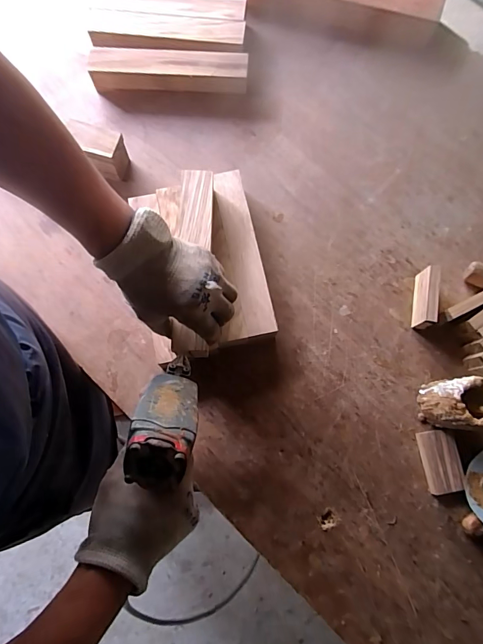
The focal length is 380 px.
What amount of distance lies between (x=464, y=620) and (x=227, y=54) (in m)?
0.871

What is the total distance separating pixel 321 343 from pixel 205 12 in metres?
0.561

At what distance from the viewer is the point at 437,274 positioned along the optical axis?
0.547 metres

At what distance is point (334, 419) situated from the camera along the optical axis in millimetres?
537

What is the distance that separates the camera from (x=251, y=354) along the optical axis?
0.561 meters

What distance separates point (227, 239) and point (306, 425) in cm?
28.9

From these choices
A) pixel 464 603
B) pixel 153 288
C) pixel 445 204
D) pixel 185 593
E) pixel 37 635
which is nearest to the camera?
pixel 37 635

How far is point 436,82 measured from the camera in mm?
681

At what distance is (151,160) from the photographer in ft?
2.095

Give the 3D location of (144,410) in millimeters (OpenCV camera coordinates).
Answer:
(-85, 79, 326)

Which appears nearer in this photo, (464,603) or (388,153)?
(464,603)

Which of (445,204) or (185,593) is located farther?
(185,593)

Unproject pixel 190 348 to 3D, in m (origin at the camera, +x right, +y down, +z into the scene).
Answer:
(-0.062, 0.033, 0.462)

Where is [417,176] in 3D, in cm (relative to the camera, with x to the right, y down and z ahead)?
(27.6, -22.7, 63.6)

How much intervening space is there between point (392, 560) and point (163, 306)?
1.450 ft

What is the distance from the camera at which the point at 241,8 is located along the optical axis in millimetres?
652

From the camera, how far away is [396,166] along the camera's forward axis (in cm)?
63.8

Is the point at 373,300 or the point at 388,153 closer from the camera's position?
the point at 373,300

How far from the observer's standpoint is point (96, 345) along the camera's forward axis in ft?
1.807

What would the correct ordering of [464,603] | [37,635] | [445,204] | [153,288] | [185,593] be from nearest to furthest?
1. [37,635]
2. [153,288]
3. [464,603]
4. [445,204]
5. [185,593]

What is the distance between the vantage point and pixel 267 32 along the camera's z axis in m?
0.687

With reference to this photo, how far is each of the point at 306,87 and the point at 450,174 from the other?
0.273 meters

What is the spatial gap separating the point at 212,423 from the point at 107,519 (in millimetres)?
225
